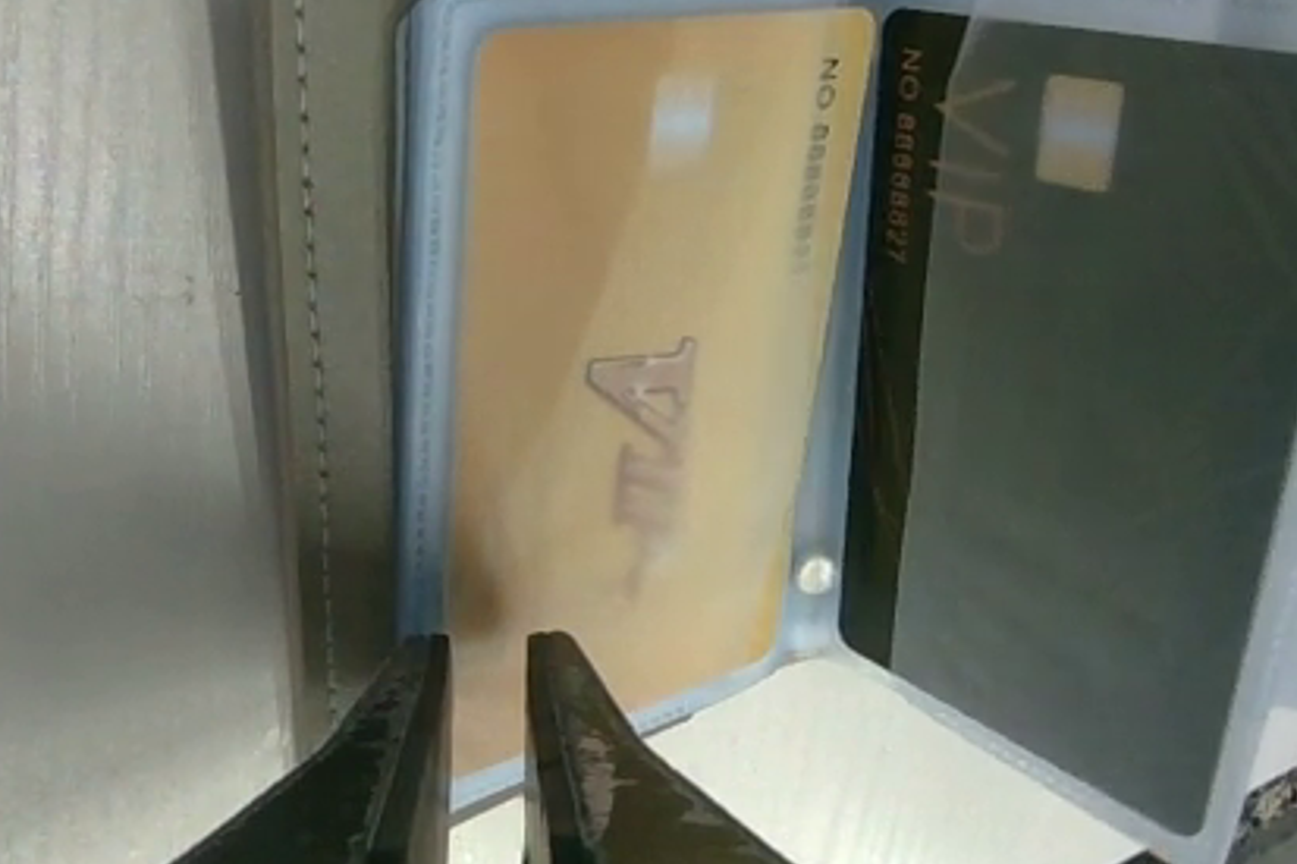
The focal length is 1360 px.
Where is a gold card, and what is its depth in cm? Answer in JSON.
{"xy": [657, 328], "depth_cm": 15.0}
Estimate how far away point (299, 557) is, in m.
0.140
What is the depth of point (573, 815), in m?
0.093
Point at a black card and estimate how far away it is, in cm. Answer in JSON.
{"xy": [1097, 428], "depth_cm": 14.6}
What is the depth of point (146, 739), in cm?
13.8
